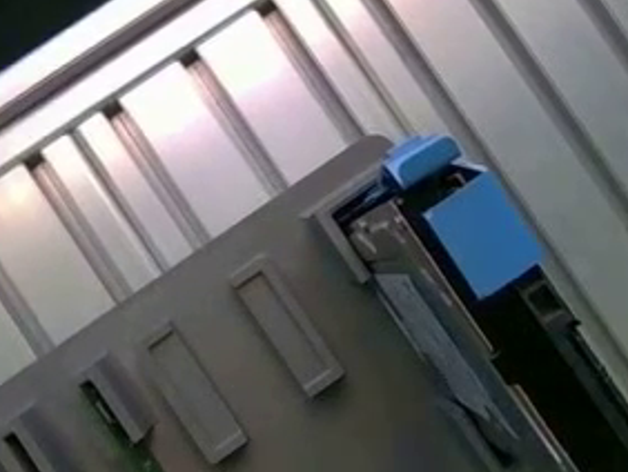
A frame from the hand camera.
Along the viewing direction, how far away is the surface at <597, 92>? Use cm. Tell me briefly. 38 centimeters or so.
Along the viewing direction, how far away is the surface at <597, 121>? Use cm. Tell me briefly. 38 centimeters or so.
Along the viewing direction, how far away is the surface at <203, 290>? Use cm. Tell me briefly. 36 centimeters or so.
